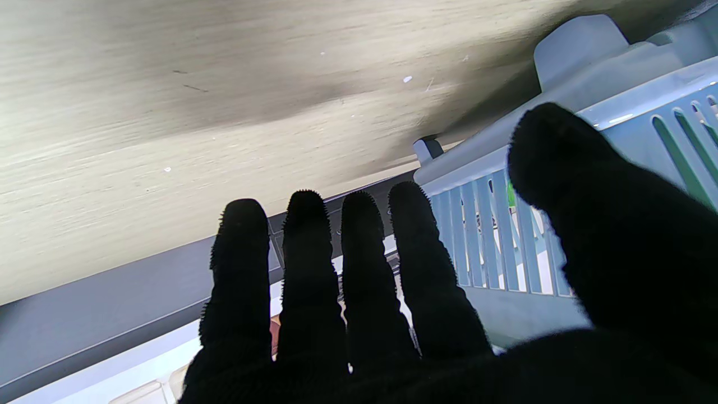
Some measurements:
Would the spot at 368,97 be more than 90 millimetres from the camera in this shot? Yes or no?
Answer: yes
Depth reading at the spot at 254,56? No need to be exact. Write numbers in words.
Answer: one hundred nineteen millimetres
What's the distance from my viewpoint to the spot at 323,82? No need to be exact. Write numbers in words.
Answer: one hundred fifty-six millimetres
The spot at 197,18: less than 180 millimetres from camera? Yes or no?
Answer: yes
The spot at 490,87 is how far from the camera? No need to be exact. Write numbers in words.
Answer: two hundred sixty-five millimetres
